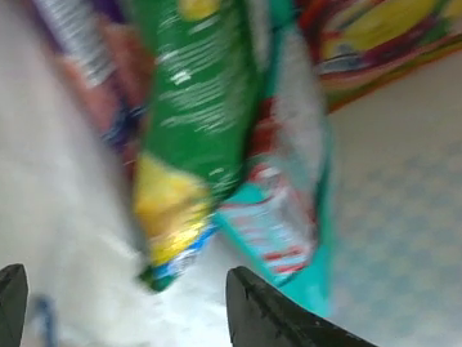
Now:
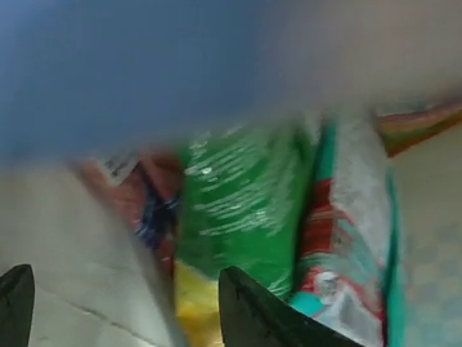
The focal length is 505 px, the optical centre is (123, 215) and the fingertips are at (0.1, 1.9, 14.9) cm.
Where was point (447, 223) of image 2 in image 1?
[372, 168]
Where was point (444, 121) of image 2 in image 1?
[374, 82]
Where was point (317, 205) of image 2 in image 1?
[262, 117]
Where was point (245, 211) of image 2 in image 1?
[203, 103]
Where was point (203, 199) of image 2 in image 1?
[167, 89]
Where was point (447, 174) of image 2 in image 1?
[372, 128]
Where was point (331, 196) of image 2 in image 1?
[275, 110]
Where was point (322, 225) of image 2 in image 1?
[266, 132]
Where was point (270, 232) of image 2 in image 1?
[223, 131]
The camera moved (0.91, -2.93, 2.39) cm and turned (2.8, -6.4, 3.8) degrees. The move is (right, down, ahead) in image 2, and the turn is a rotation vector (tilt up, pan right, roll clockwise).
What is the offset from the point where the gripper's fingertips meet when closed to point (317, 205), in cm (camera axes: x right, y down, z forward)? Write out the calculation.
Match in image 1: (262, 117)
Lens distortion: small
Without the rotation = (262, 117) rotated by (-2.8, 6.4, -3.8) degrees = (317, 128)
Shift in y = 128 - 205 = -77 px
Pixels from centre = 128 - 215 = -87 px
Depth = (focal length · move down - pixels from centre · move ahead) / shift = (505 · (-2.93) - (-87) · 2.39) / (-77) = (-1479.65 - (-207.93)) / (-77) = -1271.72 / (-77) = 16.5 cm
Right of the camera = (x - centre x) · depth / focal length = (317 - 123) · 16.5 / 505 = 6.3 cm
Down from the camera = (y - centre y) · depth / focal length = (205 - 215) · 16.5 / 505 = -0.3 cm
From the fingertips = (right, down, depth) - fingertips = (6.3, -0.3, 16.5) - (0.1, 1.9, 14.9) = (6.2, -2.2, 1.6) cm
Would closing now pinch that exact spot? no
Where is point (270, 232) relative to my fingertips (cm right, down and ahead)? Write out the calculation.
Match in image 1: (223, 131)
Lens distortion: small
Without the rotation = (223, 131) rotated by (-2.8, 6.4, -3.8) degrees = (277, 146)
Shift in y = 146 - 232 = -86 px
Pixels from centre = 146 - 215 = -69 px
Depth = (focal length · move down - pixels from centre · move ahead) / shift = (505 · (-2.93) - (-69) · 2.39) / (-86) = (-1479.65 - (-164.91)) / (-86) = -1314.74 / (-86) = 15.3 cm
Right of the camera = (x - centre x) · depth / focal length = (270 - 123) · 15.3 / 505 = 4.5 cm
Down from the camera = (y - centre y) · depth / focal length = (232 - 215) · 15.3 / 505 = 0.5 cm
From the fingertips = (right, down, depth) - fingertips = (4.5, 0.5, 15.3) - (0.1, 1.9, 14.9) = (4.4, -1.4, 0.4) cm
Would closing now pinch that exact spot? maybe
